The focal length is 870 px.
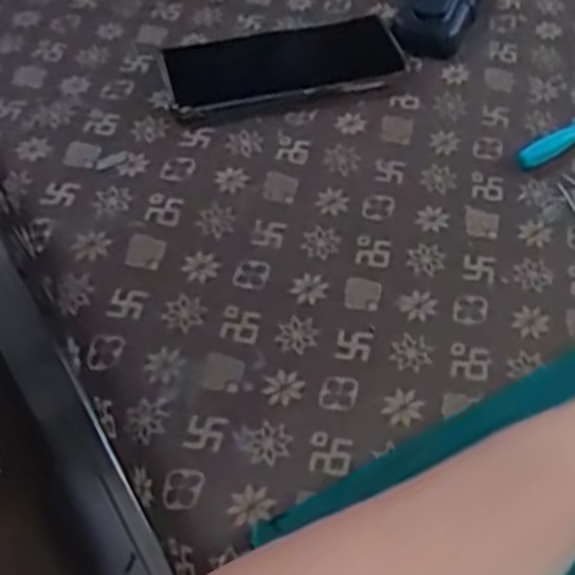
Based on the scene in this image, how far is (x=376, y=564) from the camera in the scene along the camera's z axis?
334mm

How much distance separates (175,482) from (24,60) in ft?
1.172

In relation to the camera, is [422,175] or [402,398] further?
[422,175]

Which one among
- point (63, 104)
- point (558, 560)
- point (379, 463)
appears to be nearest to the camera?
point (558, 560)

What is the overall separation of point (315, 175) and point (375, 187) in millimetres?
39

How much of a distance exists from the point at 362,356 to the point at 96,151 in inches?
9.06

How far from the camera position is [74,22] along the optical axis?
68.4cm

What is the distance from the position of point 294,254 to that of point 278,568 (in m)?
0.218

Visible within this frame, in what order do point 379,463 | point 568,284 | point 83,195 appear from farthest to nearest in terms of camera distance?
point 83,195
point 568,284
point 379,463

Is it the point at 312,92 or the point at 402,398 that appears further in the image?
the point at 312,92

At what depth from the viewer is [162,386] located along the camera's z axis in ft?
1.535

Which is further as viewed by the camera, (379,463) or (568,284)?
(568,284)

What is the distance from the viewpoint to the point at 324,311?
0.492m

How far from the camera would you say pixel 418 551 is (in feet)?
1.090

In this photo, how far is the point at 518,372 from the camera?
458 mm

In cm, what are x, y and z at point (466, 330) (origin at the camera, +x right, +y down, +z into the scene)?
(10.0, 2.4, 48.0)

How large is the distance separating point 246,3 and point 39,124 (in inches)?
7.55

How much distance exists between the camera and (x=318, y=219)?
53.2cm

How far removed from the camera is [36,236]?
538mm

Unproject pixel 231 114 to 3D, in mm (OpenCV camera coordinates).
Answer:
(-36, -115, 583)

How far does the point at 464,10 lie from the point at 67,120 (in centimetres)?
29.6

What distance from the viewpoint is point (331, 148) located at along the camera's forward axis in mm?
567

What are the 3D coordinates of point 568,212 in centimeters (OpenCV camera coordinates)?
(17.6, -4.7, 52.8)
